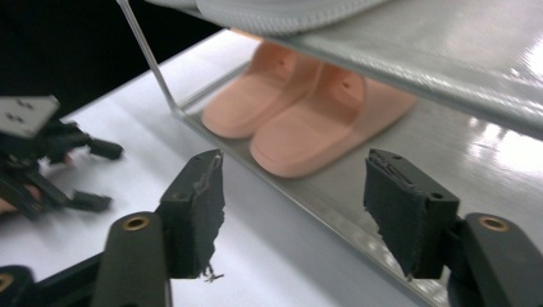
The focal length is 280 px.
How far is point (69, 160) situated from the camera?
0.362m

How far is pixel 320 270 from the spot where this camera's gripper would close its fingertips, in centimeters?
17.3

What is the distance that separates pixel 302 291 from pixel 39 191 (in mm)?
285

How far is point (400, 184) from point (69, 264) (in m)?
0.341

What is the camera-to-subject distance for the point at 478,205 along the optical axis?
265 mm

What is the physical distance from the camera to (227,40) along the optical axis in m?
0.561

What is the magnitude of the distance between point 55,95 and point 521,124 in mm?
1368

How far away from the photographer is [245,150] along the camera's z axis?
35.3 cm

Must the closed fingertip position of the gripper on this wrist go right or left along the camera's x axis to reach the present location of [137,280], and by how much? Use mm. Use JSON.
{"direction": "left", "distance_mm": 33}

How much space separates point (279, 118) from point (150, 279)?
30.1cm

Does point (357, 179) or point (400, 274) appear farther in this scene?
point (357, 179)

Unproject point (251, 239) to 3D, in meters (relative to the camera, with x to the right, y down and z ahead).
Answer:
(-0.019, 0.087, 0.278)

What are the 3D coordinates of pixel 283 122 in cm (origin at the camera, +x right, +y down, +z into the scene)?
(1.5, -3.7, 33.7)

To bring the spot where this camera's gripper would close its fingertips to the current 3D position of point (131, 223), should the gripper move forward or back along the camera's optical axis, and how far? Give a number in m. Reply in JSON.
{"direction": "back", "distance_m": 0.045}

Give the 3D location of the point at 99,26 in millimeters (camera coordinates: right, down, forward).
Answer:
(-669, -496, 1076)

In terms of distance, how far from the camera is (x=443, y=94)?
4.26 inches

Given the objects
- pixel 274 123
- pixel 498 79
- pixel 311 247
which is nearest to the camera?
pixel 498 79

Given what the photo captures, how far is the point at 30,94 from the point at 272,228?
3.889 feet

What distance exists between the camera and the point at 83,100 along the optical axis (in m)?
1.159

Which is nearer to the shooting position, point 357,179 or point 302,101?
point 357,179

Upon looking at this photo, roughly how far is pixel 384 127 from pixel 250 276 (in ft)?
0.758

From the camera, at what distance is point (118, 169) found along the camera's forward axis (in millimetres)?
370

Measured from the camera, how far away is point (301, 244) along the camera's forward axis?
0.268m

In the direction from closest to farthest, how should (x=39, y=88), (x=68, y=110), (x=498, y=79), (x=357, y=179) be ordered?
(x=498, y=79) → (x=357, y=179) → (x=39, y=88) → (x=68, y=110)

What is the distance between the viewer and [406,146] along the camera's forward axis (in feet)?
1.060

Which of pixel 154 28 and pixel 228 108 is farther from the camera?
pixel 154 28

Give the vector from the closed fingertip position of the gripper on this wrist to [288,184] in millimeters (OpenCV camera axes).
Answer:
(11, 29, 199)
